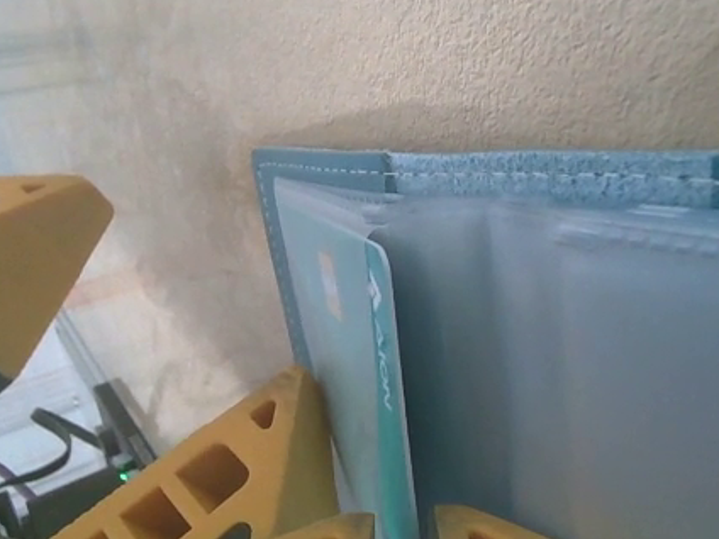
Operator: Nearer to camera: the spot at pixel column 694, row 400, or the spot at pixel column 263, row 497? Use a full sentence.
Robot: For the spot at pixel column 694, row 400 versus the spot at pixel column 263, row 497, closer to the camera is the spot at pixel column 694, row 400.
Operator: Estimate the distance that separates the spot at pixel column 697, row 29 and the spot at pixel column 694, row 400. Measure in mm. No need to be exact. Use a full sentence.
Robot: The actual distance between the spot at pixel column 697, row 29 and the spot at pixel column 694, row 400 is close to 34 mm.
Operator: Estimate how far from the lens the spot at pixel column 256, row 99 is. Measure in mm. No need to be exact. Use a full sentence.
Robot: The spot at pixel column 256, row 99 sits 136 mm from the camera.
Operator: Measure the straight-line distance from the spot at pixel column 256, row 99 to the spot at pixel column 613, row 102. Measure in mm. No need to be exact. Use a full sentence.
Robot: Going straight from the spot at pixel column 256, row 99 to the spot at pixel column 613, row 102 covers 85 mm.
